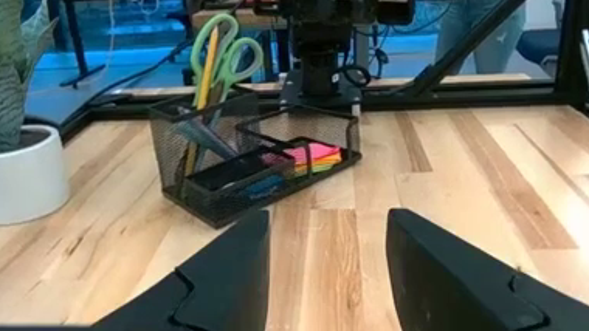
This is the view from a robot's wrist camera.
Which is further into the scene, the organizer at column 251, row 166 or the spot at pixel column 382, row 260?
organizer at column 251, row 166

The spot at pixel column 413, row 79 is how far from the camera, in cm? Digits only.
77.7

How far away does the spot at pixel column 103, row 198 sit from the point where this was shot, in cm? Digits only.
53.7

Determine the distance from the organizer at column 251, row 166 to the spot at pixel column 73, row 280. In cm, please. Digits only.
20.0

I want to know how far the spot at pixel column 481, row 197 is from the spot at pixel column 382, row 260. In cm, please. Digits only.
14.9

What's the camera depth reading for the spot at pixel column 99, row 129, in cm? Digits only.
75.2

